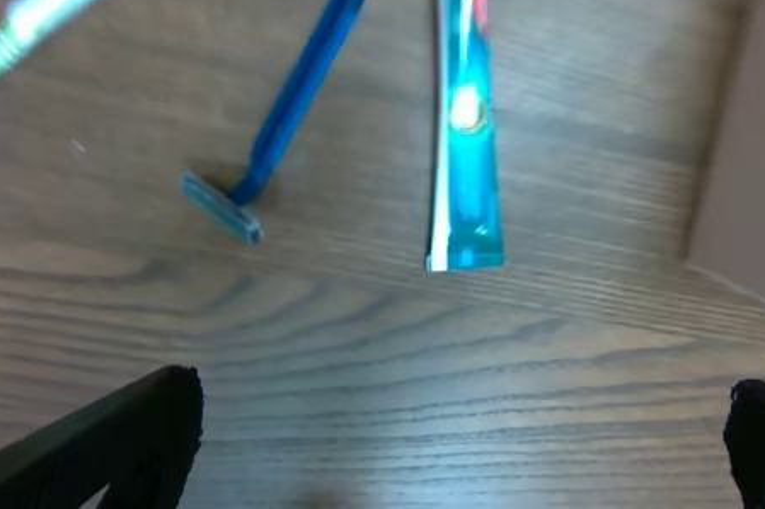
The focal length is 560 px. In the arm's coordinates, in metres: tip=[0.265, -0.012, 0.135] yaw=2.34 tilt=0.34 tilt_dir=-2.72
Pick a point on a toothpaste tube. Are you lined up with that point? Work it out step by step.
Toothpaste tube: at (465, 234)
Where the gripper would land: (419, 231)
Offset right in the picture ≈ 0.020 m
Offset up in the picture ≈ 0.000 m
Picture right, in the arm's axes = (cos(yaw), sin(yaw)) = (cos(2.34), sin(2.34)) = (-0.696, 0.718)
Picture up, in the arm's axes = (-sin(yaw), cos(yaw)) = (-0.718, -0.696)
Move = offset right × picture right + offset up × picture up = 0.020 × (-0.696, 0.718) + 0.000 × (-0.718, -0.696) = (-0.014, 0.014) m
Target = tip + move = (0.265, -0.012) + (-0.014, 0.014) = (0.251, 0.002) m
Distance to move = √((-0.014)² + 0.014²) = 0.01980 m
Lined up (within 0.02 m)? 0.01980 < 0.02, so yes
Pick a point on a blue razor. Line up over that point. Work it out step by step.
Blue razor: at (224, 203)
Where the gripper would land: (419, 231)
Offset right in the picture ≈ -0.079 m
Offset up in the picture ≈ 0.015 m
Picture right, in the arm's axes = (cos(yaw), sin(yaw)) = (cos(2.34), sin(2.34)) = (-0.696, 0.718)
Picture up, in the arm's axes = (-sin(yaw), cos(yaw)) = (-0.718, -0.696)
Move = offset right × picture right + offset up × picture up = -0.079 × (-0.696, 0.718) + 0.015 × (-0.718, -0.696) = (0.044, -0.067) m
Target = tip + move = (0.265, -0.012) + (0.044, -0.067) = (0.309, -0.079) m
Distance to move = √(0.044² + (-0.067)²) = 0.080 m
Lined up before moving (within 0.02 m)? 0.080 ≥ 0.02, so no
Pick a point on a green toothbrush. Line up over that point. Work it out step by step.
Green toothbrush: at (41, 9)
Where the gripper would land: (419, 231)
Offset right in the picture ≈ -0.146 m
Offset up in the picture ≈ 0.090 m
Picture right, in the arm's axes = (cos(yaw), sin(yaw)) = (cos(2.34), sin(2.34)) = (-0.696, 0.718)
Picture up, in the arm's axes = (-sin(yaw), cos(yaw)) = (-0.718, -0.696)
Move = offset right × picture right + offset up × picture up = -0.146 × (-0.696, 0.718) + 0.090 × (-0.718, -0.696) = (0.037, -0.167) m
Target = tip + move = (0.265, -0.012) + (0.037, -0.167) = (0.302, -0.179) m
Distance to move = √(0.037² + (-0.167)²) = 0.171 m
Lined up before moving (within 0.02 m)? 0.171 ≥ 0.02, so no
